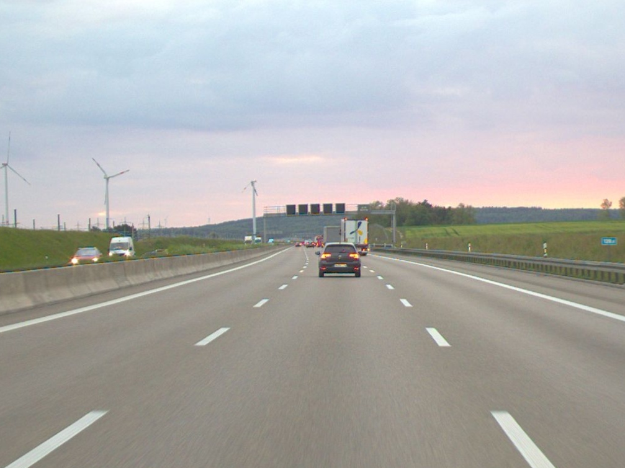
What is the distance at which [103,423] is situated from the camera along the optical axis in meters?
17.3

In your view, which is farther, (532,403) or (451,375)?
(451,375)

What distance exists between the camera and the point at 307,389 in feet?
68.8

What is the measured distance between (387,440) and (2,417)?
3622mm

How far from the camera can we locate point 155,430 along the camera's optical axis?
16670mm

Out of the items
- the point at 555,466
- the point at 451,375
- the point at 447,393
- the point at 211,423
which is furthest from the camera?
the point at 451,375

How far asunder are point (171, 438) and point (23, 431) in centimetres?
134

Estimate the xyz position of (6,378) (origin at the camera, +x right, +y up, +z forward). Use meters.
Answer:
(-3.21, -1.51, 22.42)

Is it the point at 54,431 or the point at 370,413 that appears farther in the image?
the point at 370,413

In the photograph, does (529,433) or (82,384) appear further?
(82,384)

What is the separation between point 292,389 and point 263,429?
408cm

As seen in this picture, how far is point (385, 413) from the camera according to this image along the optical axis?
1831cm

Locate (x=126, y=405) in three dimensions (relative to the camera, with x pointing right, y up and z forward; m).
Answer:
(-1.64, -1.51, 18.78)

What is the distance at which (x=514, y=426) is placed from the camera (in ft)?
56.2

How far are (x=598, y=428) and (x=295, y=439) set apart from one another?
8.39ft

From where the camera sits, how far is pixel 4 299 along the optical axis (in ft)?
134

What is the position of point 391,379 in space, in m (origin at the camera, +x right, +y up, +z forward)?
(0.84, -1.54, 22.70)

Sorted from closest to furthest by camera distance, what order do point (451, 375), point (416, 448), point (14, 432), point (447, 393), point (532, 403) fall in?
1. point (416, 448)
2. point (14, 432)
3. point (532, 403)
4. point (447, 393)
5. point (451, 375)

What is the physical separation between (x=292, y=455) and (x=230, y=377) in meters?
8.09

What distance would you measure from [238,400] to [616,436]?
464cm

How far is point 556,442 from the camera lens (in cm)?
1584

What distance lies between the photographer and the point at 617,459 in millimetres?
14507

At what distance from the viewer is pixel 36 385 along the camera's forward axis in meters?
21.5
